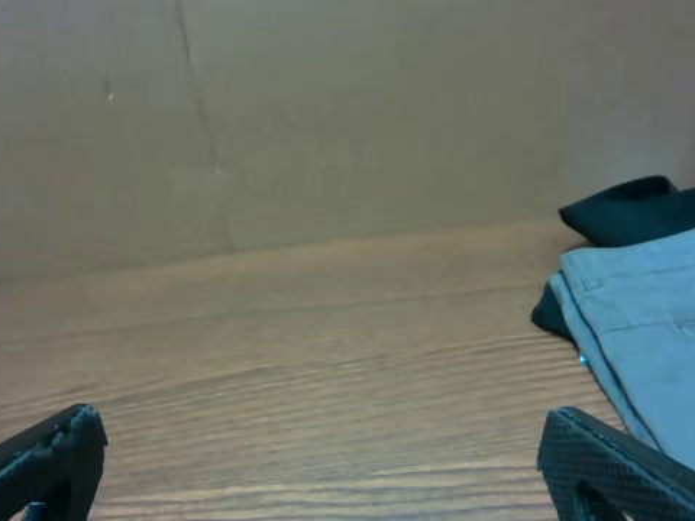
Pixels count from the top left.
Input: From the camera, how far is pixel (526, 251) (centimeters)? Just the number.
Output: 55.7
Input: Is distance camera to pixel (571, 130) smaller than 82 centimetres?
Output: yep
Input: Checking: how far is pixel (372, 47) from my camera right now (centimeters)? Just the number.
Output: 53.3
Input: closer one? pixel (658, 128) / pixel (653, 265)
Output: pixel (653, 265)
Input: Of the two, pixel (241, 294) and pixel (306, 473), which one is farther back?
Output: pixel (241, 294)
